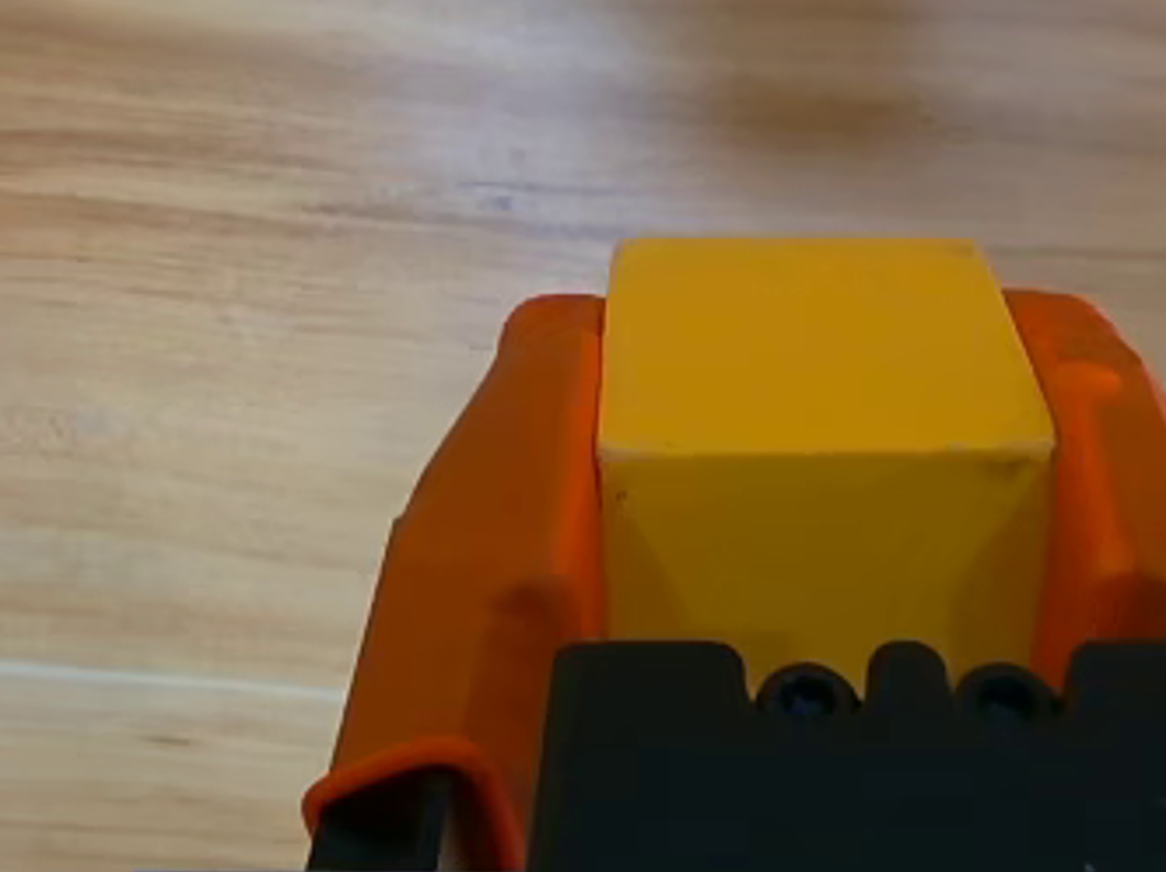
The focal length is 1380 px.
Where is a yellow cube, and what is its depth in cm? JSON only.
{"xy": [824, 411], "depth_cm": 12.2}
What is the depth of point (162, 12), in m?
0.213
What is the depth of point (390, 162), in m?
0.222
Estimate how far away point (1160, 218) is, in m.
0.227
